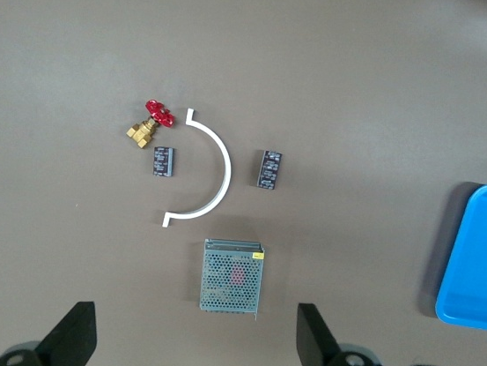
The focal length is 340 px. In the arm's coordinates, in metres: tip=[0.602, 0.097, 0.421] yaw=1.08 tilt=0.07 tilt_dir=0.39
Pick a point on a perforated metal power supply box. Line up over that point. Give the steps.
Perforated metal power supply box: at (233, 263)
Where the gripper would land: (197, 195)
Gap right in the image ≈ 0.057 m
Gap up in the image ≈ -0.111 m
Image right, in the arm's axes = (cos(yaw), sin(yaw)) = (cos(1.08), sin(1.08)) = (0.471, 0.882)
Image up, in the arm's axes = (-sin(yaw), cos(yaw)) = (-0.882, 0.471)
Move = gap right × image right + gap up × image up = 0.057 × (0.471, 0.882) + (-0.111) × (-0.882, 0.471) = (0.125, -0.002) m
Target = tip + move = (0.602, 0.097) + (0.125, -0.002) = (0.727, 0.095) m
Distance to move = √(0.125² + (-0.002)²) = 0.125 m
Already lined up (within 0.02 m)? 0.125 ≥ 0.02, so no
